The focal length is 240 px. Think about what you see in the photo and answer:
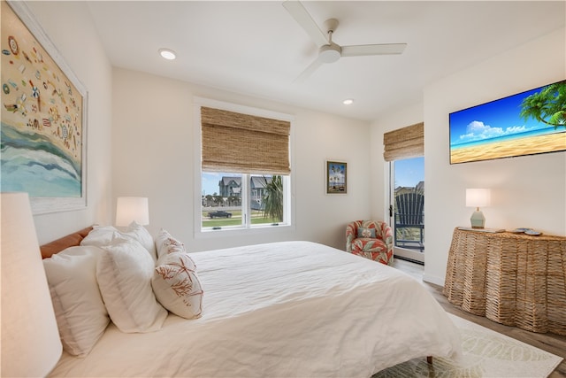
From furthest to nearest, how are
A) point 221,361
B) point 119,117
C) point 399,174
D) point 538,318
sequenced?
1. point 399,174
2. point 119,117
3. point 538,318
4. point 221,361

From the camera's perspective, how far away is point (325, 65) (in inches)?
111

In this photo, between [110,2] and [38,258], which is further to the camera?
[110,2]

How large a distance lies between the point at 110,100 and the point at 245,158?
5.77 ft

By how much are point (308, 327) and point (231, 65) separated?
2.82 metres

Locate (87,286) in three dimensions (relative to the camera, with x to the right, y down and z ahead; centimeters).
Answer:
(-81, 40, 97)

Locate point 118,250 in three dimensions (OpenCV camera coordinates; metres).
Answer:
(-0.75, 0.28, 1.08)

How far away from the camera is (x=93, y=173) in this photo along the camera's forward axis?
6.84 ft

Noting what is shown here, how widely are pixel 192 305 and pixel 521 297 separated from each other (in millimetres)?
2950

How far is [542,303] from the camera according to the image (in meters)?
2.14

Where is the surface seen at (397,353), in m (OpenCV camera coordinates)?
(0.69, 0.99, 1.42)

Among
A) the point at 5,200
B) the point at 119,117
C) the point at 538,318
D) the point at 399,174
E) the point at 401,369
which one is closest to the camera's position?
the point at 5,200

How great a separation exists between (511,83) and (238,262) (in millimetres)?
3462

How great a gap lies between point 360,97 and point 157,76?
295 centimetres

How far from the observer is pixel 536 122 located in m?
2.38

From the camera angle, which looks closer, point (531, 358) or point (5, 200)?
point (5, 200)

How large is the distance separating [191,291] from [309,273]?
35.0 inches

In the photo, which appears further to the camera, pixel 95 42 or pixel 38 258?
pixel 95 42

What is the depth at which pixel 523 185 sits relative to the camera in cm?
252

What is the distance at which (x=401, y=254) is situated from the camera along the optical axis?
4.68 m

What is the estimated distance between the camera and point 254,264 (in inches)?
78.7

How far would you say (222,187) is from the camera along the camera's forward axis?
3.60 m

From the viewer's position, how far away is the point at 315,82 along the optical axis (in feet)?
10.7
